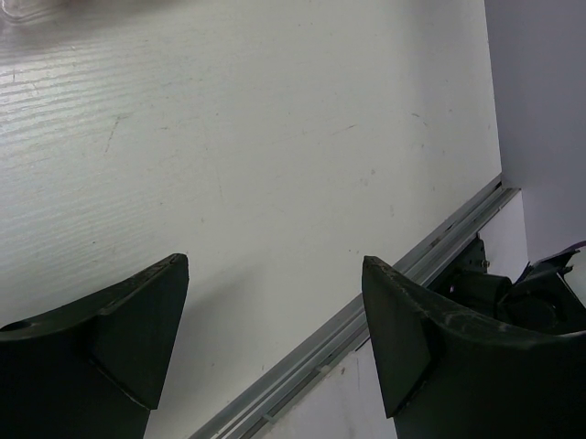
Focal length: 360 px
Input: camera to point (118, 62) distance pls
Use mm.
Output: Approx. 200 mm.
Input: Relative to the camera, is point (161, 213) farther off than point (59, 261)? True or false?
Output: True.
Input: Say how far point (161, 213) is from point (118, 62). Use mm.
Output: Approx. 89 mm.
